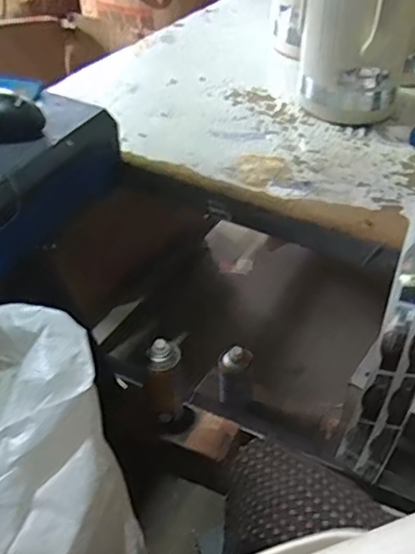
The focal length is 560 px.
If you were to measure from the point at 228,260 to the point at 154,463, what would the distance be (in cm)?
69.9

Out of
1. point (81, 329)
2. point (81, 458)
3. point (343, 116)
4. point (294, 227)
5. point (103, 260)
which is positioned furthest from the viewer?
point (103, 260)

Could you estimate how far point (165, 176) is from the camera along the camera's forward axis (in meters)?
0.730

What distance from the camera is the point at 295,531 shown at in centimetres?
47.7

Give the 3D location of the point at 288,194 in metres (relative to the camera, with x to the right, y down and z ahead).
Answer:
(0.101, -0.099, 0.691)

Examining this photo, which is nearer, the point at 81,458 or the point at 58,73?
the point at 81,458

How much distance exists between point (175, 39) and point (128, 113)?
0.289 meters

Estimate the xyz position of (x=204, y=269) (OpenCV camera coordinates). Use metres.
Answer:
(-0.001, -0.017, 1.591)

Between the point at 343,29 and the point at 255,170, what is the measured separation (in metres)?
0.224

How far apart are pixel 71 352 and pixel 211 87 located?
539 mm

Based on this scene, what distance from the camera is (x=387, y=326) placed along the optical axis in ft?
2.114

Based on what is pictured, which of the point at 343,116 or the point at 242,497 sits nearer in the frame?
the point at 242,497

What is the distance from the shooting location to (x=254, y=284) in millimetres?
1519

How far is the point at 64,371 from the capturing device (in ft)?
1.704

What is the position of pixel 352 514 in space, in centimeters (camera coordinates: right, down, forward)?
(13.1, 21.6, 47.7)

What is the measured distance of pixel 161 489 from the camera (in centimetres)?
97.5

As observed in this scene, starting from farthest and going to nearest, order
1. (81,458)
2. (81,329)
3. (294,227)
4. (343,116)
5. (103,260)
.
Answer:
(103,260) → (343,116) → (294,227) → (81,329) → (81,458)

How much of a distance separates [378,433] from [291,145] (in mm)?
412

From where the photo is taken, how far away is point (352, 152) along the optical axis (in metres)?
0.776

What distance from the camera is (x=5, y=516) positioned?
446mm

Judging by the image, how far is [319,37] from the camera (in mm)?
789

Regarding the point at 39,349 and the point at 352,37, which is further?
the point at 352,37

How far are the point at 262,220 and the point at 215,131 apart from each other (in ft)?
0.605
